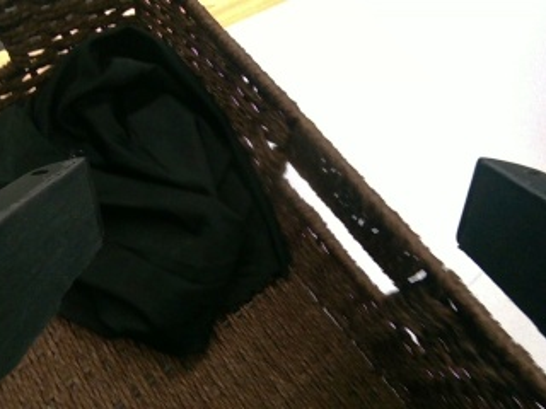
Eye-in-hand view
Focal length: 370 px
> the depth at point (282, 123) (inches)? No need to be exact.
7
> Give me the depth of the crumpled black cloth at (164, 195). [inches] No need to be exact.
7
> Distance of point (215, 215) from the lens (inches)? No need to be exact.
7
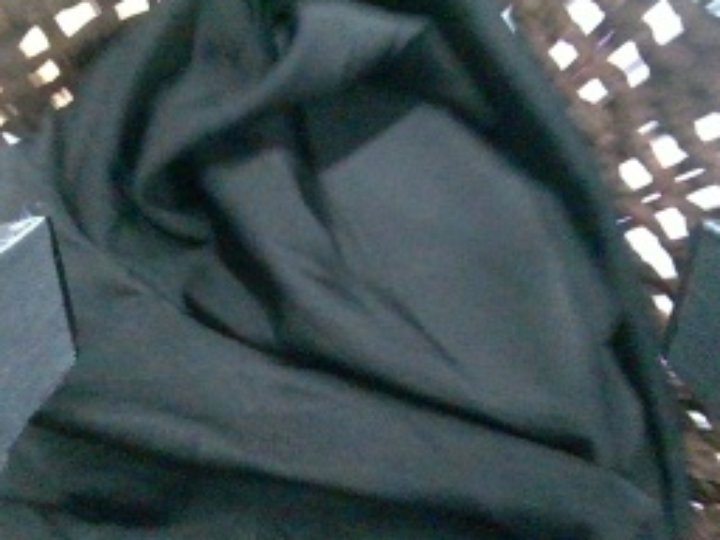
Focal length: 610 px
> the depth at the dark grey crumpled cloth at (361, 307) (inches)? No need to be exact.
4
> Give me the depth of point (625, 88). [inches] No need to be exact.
4
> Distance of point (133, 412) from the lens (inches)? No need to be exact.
4
